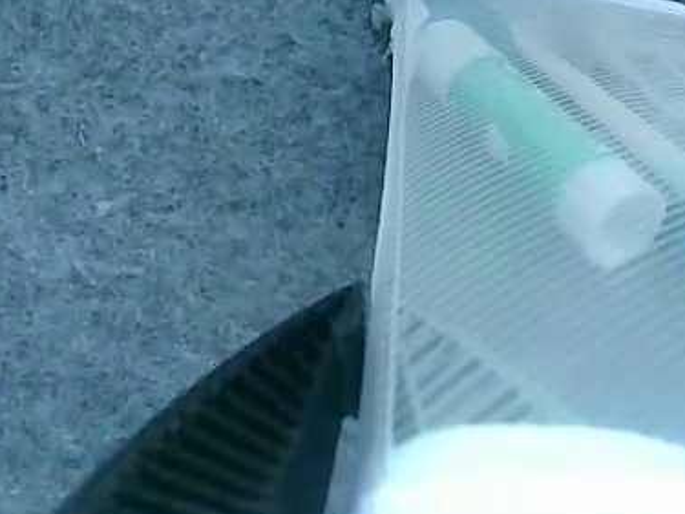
1. How far apart are the green-and-white stick at x=537, y=139 and pixel x=130, y=249 in real space, point to point?
about 12.8 cm
2. Estimate how far from the lens the green-and-white stick at x=537, y=139 is.
about 20.0 cm
3. Between pixel x=592, y=28 and pixel x=247, y=471, which is further from where the shot was taken?
pixel x=592, y=28
4. Give me the range from the camera to pixel x=201, y=169.
about 25.1 cm
5. Say the depth of pixel x=79, y=37.
about 24.2 cm
6. Depth reading at pixel x=130, y=249?
about 25.6 cm
